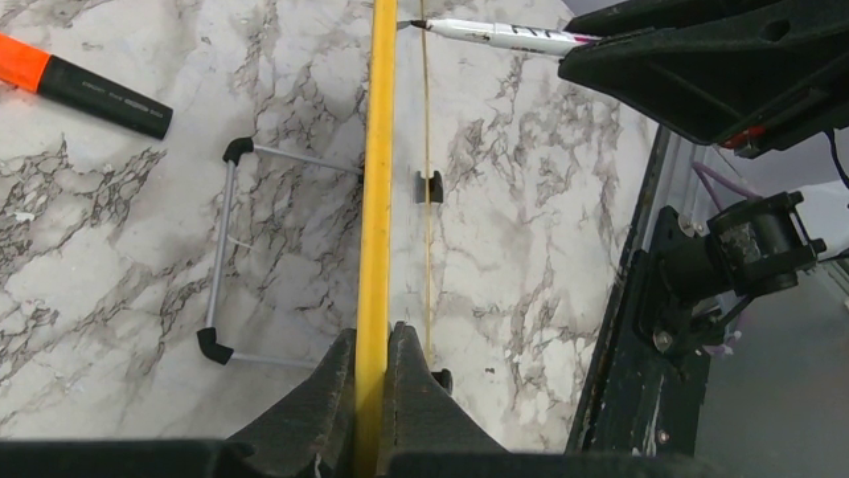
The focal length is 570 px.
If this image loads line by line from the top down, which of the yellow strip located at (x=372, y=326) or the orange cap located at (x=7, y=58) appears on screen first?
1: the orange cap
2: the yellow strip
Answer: 1
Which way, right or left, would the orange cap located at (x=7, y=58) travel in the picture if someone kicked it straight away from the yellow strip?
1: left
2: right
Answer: 1
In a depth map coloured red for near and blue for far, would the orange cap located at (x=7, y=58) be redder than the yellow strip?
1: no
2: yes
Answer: 1
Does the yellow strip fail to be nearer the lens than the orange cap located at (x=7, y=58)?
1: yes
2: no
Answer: 2
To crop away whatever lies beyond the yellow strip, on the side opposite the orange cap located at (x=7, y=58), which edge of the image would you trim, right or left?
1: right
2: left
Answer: 1
